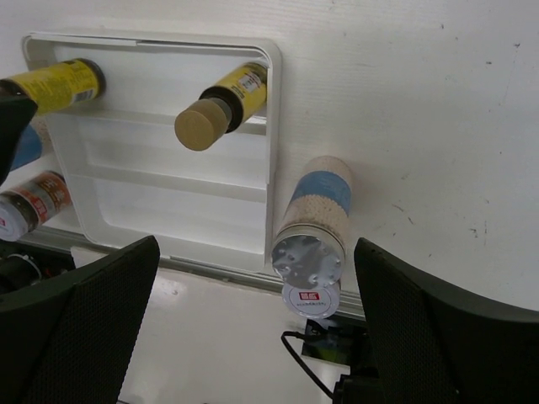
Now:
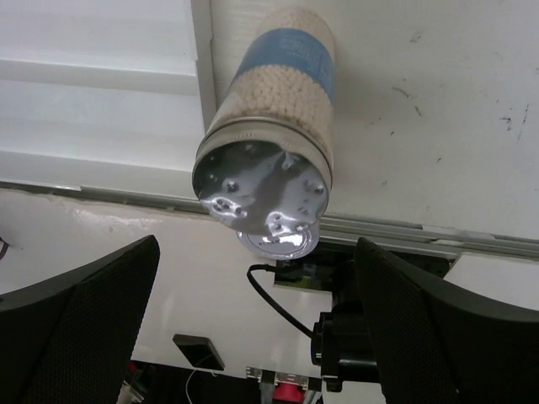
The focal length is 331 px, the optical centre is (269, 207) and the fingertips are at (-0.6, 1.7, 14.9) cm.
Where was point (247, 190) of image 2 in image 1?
[299, 261]
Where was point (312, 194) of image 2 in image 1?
[334, 266]
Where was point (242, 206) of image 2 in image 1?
[296, 270]
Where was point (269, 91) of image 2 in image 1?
[313, 209]
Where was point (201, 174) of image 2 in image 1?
[276, 250]
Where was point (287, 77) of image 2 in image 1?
[323, 202]
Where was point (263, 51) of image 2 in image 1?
[309, 185]
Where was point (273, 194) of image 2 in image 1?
[313, 264]
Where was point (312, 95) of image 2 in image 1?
[337, 212]
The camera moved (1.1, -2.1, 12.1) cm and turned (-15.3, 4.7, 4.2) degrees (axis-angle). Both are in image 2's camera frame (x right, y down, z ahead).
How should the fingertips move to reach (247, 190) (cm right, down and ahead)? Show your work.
Same point in image 1: (299, 261)
Lens distortion: small
Corrected for the turn = (299, 261) rotated by (15.3, -4.7, -4.2) degrees = (272, 171)
Parallax in x = 272 − 247 = 25 px
Pixels from centre = 272 − 269 = 3 px
Depth = (focal length × move right − pixels from centre × move ahead) ÷ parallax = (331 × 1.1 − 3 × 12.1) ÷ 25 = (364.1 − 36.3) ÷ 25 = 327.8 ÷ 25 = 13.1 cm
Right of the camera = (x − centre x) × depth ÷ focal length = (247 − 269) × 13.1 ÷ 331 = -0.9 cm
Down from the camera = (y − centre y) × depth ÷ focal length = (190 − 207) × 13.1 ÷ 331 = -0.7 cm
Offset = (right, down, depth) − fingertips = (-0.9, -0.7, 13.1) − (-0.6, 1.7, 14.9) = (-0.3, -2.4, -1.8) cm
Between the fingers? no
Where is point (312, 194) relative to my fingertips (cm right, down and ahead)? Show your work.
Same point in image 1: (334, 266)
Lens distortion: small
Corrected for the turn = (334, 266) rotated by (15.3, -4.7, -4.2) degrees = (306, 173)
Parallax in y = 173 − 194 = -21 px
Pixels from centre = 173 − 207 = -34 px
Depth = (focal length × move down − pixels from centre × move ahead) ÷ parallax = (331 × (-2.1) − (-34) × 12.1) ÷ (-21) = (-695.1 − (-411.4)) ÷ (-21) = -283.7 ÷ (-21) = 13.5 cm
Right of the camera = (x − centre x) × depth ÷ focal length = (312 − 269) × 13.5 ÷ 331 = 1.8 cm
Down from the camera = (y − centre y) × depth ÷ focal length = (194 − 207) × 13.5 ÷ 331 = -0.5 cm
Offset = (right, down, depth) − fingertips = (1.8, -0.5, 13.5) − (-0.6, 1.7, 14.9) = (2.4, -2.2, -1.4) cm
Between the fingers? no
